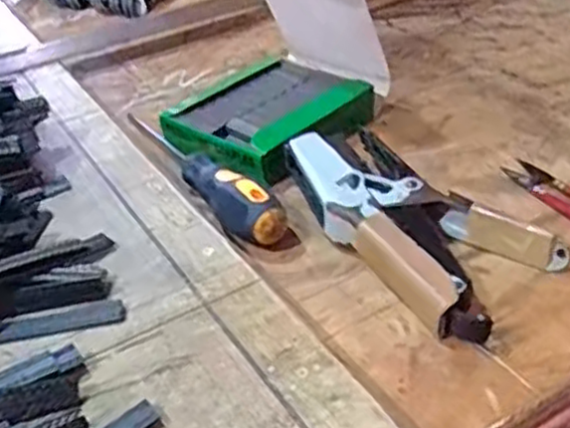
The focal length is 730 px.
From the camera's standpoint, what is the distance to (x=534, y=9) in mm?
738

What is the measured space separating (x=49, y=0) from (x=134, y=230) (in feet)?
1.749

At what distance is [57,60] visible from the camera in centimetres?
69.9

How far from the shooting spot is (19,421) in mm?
316

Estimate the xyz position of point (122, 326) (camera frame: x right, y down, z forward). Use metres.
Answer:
(-0.082, 0.057, 0.372)

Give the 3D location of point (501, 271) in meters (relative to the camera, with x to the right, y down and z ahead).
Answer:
(0.124, 0.033, 0.418)

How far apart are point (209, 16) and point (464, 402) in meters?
0.529

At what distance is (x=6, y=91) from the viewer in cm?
49.6

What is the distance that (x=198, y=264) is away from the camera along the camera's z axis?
410 millimetres

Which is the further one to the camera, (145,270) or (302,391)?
(145,270)

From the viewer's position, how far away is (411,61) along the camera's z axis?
0.661 metres

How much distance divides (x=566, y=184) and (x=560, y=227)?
0.146ft

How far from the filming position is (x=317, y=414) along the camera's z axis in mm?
316

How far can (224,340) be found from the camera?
0.358 meters

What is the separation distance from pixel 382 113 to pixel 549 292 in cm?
23.2

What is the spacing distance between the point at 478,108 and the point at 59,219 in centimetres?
32.9

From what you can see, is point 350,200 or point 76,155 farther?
point 76,155

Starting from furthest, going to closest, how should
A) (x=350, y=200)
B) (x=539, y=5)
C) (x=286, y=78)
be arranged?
(x=539, y=5)
(x=286, y=78)
(x=350, y=200)

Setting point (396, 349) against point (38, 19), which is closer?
point (396, 349)

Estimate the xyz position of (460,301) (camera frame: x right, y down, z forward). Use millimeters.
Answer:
(88, 44, 370)

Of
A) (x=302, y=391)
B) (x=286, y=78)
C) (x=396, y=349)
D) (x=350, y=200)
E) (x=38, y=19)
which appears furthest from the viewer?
(x=38, y=19)

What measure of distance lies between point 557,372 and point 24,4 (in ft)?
2.573

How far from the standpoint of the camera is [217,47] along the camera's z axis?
28.43 inches
